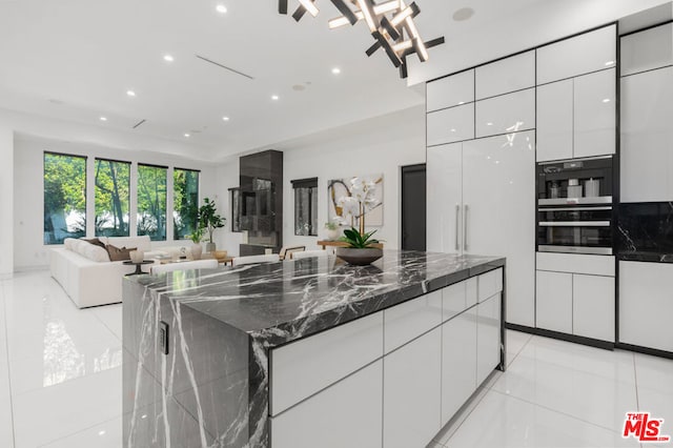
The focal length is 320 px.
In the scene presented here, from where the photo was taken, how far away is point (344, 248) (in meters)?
2.06

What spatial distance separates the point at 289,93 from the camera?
5.60 m

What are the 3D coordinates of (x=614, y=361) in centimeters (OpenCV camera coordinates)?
(240, 118, 274)

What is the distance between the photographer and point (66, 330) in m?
3.44

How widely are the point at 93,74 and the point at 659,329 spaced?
7.63 metres

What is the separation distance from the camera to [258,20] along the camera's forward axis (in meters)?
3.58

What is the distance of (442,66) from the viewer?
3.96 metres

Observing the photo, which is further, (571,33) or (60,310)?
(60,310)

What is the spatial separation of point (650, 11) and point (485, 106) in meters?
1.43

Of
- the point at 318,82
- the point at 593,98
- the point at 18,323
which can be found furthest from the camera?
the point at 318,82

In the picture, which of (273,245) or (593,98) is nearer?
(593,98)

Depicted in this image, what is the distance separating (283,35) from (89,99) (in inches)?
174

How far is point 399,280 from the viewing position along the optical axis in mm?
1480

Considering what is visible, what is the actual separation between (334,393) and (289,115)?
21.1 feet

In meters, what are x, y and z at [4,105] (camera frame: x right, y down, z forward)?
(-6.50, -2.32, 6.24)

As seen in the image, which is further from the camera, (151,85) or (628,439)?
(151,85)

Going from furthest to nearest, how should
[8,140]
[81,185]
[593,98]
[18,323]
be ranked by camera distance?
[81,185] > [8,140] > [18,323] > [593,98]

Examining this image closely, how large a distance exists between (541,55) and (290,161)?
5.60 m

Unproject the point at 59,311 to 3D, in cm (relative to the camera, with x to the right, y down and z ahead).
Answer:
(-361, 114, 415)

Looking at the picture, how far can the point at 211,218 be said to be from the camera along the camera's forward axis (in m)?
9.82

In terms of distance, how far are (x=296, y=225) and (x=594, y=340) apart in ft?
19.2

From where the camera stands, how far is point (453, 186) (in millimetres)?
3945

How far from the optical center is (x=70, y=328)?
3.51 meters
